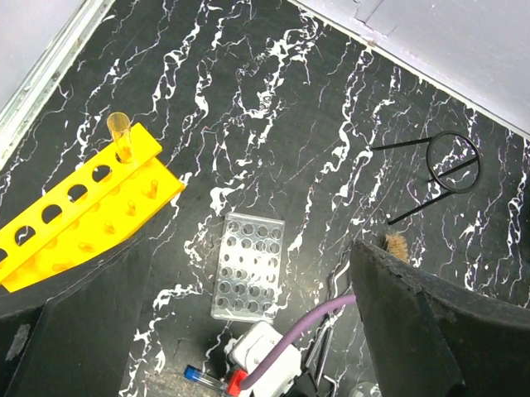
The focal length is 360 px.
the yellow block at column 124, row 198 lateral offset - Left by 16.0cm
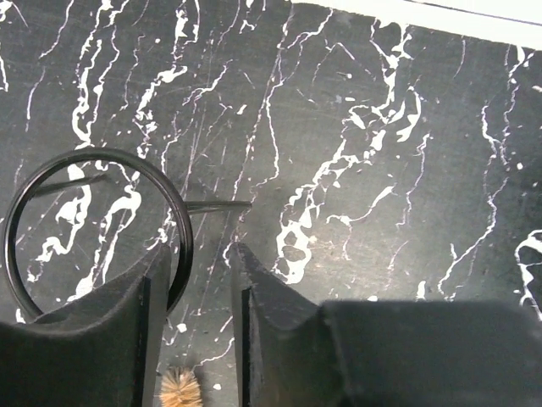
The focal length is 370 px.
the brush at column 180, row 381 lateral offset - Left by 1.7cm
